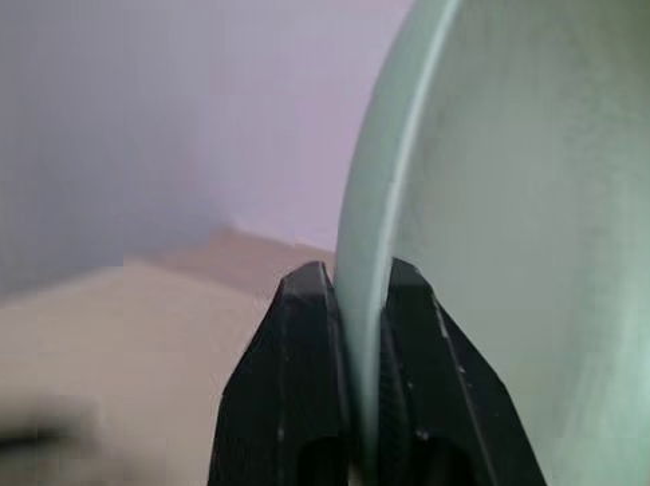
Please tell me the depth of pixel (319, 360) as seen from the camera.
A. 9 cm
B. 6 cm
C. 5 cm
B

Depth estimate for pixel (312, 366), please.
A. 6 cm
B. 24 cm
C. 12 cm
A

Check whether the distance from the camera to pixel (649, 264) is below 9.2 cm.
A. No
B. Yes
A

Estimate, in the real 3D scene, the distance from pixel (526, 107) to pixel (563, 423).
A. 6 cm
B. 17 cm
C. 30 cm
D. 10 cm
D

